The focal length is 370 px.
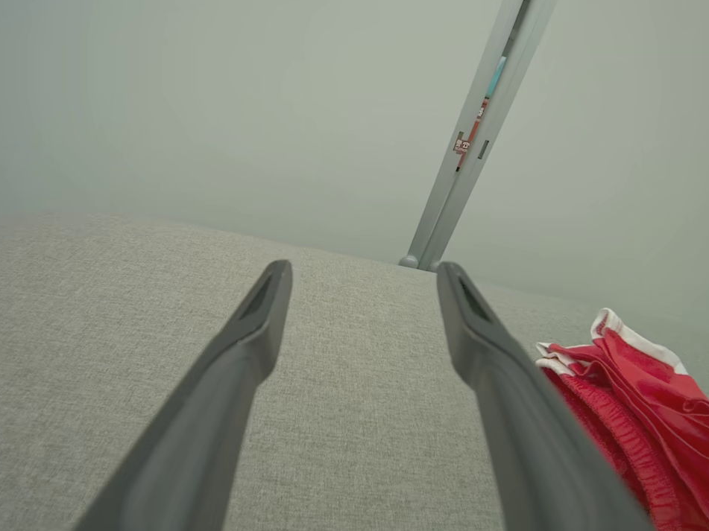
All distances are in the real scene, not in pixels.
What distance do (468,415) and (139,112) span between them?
0.668 m

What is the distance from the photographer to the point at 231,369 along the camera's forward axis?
7.2cm

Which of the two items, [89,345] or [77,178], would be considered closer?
[89,345]

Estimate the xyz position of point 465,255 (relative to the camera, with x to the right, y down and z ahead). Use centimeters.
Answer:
(23.4, -2.1, 76.8)

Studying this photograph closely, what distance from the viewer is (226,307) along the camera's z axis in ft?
0.953

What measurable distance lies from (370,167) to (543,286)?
18.73 inches

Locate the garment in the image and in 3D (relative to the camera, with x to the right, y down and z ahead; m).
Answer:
(654, 414), at (0.185, 0.092, 0.222)

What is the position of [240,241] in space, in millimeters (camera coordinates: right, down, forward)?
(-126, -27, 400)

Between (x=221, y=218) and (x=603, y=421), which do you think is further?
(x=221, y=218)

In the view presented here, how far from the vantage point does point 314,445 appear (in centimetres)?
21.3

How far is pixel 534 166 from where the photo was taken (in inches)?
26.54

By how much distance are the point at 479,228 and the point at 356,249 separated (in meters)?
0.251

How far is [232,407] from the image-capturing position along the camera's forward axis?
6.9 cm

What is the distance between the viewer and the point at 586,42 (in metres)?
0.571

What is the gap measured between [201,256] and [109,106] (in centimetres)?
44.4

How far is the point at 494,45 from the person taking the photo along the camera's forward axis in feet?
1.869

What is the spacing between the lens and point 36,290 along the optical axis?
0.856ft

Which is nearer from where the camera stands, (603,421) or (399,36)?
(603,421)
